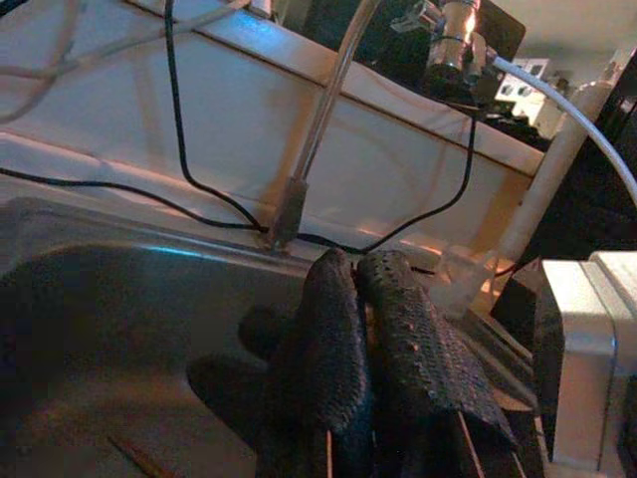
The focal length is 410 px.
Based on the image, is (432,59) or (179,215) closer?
(432,59)

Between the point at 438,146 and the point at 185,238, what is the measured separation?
1.174 ft

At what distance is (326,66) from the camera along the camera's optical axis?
0.45 metres

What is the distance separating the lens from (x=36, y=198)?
0.36 meters

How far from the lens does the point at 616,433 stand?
0.09m

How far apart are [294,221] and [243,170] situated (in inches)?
3.82

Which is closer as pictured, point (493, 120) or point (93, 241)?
point (93, 241)

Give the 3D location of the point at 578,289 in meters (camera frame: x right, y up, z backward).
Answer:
(0.065, -0.011, -0.098)

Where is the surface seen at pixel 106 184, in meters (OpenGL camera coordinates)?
(-0.226, 0.066, -0.422)

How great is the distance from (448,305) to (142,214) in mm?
382

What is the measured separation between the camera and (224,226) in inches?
18.63

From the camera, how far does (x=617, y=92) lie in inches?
18.41

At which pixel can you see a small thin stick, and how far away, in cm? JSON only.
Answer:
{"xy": [144, 460], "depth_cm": 37.2}

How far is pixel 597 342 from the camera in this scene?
87 mm

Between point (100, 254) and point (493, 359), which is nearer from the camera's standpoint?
point (100, 254)

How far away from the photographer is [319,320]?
6.7 cm

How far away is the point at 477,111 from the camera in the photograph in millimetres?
505

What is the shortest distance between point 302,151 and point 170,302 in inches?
8.37
